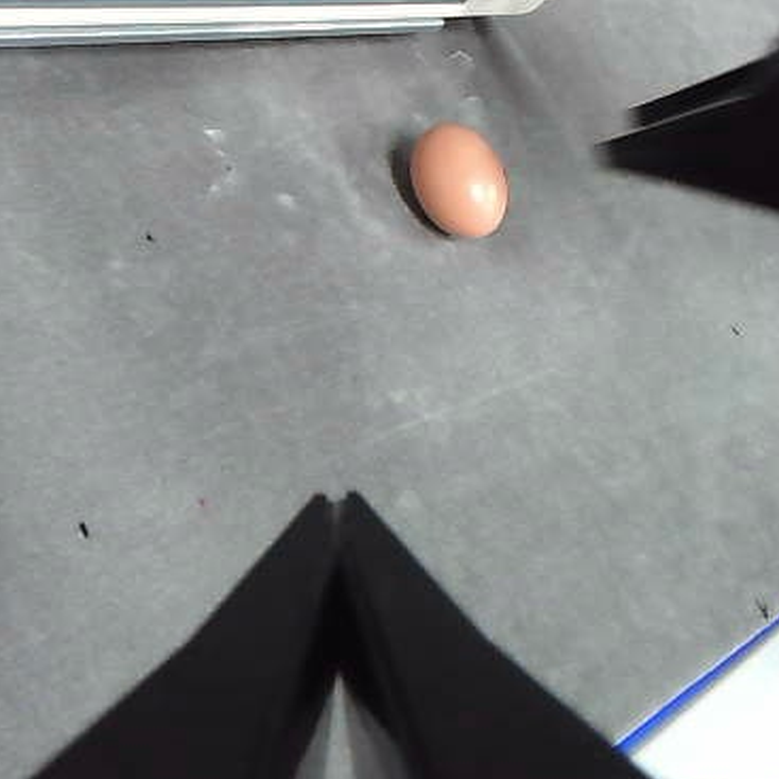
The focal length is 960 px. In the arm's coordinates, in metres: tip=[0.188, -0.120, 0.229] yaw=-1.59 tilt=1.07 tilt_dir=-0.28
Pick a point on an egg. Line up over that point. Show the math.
Egg: at (461, 183)
Spot straight below the gripper: below the image
Error right in the image ≈ 0.145 m
Error up in the image ≈ 0.265 m
Image right, in the arm's axes = (cos(yaw), sin(yaw)) = (cos(-1.59), sin(-1.59)) = (-0.019, -1.000)
Image up, in the arm's axes = (-sin(yaw), cos(yaw)) = (1.000, -0.019)
Move = error right · image right + error up · image up = 0.145 · (-0.019, -1.000) + 0.265 · (1.000, -0.019) = (0.262, -0.150) m
New position = tip + move = (0.188, -0.120) + (0.262, -0.150) = (0.450, -0.270) m
Length of the move = √(0.262² + (-0.150)²) = 0.302 m
Already lined up (within 0.02 m)? 0.302 ≥ 0.02, so no
